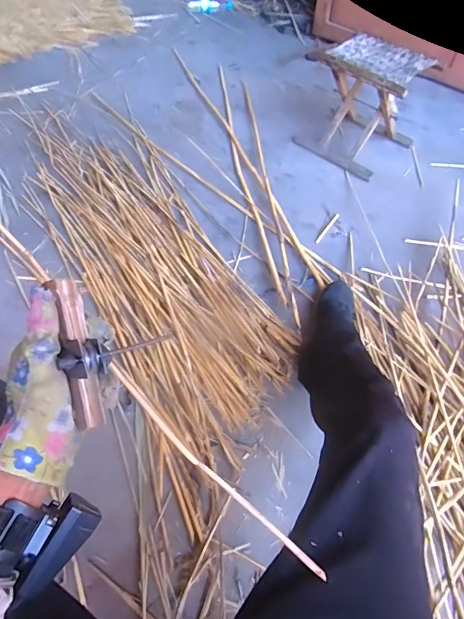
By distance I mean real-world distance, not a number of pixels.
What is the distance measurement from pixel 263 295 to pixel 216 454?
1.366ft

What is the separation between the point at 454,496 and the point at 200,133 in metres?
1.270

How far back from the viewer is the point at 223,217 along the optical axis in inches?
45.80

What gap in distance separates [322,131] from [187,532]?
1.305 metres

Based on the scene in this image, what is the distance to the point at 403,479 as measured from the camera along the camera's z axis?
0.450m

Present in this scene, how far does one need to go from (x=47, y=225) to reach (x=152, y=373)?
581 mm

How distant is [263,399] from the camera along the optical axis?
2.804ft

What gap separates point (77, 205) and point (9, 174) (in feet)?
1.012

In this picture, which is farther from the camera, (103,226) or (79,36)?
(79,36)

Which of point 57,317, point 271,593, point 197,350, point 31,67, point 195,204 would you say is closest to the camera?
point 57,317

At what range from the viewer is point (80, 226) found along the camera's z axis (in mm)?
1116

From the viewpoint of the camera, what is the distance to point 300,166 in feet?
4.480

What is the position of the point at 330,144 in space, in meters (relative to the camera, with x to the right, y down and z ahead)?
(0.336, -0.566, 1.389)

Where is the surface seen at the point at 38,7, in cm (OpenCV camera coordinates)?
(-90.8, -141.4, 190.0)

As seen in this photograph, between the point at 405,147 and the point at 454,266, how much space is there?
22.49 inches

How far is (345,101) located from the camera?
51.94 inches

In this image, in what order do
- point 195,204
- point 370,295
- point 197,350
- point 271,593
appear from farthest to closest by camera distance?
point 195,204
point 370,295
point 197,350
point 271,593

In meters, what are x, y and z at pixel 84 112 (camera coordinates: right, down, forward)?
(-0.528, -0.706, 1.449)

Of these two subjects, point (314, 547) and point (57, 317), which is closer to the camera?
point (57, 317)

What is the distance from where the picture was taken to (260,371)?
875mm

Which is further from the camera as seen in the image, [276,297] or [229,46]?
[229,46]

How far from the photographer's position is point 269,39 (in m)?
1.798

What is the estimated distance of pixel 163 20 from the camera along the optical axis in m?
1.892
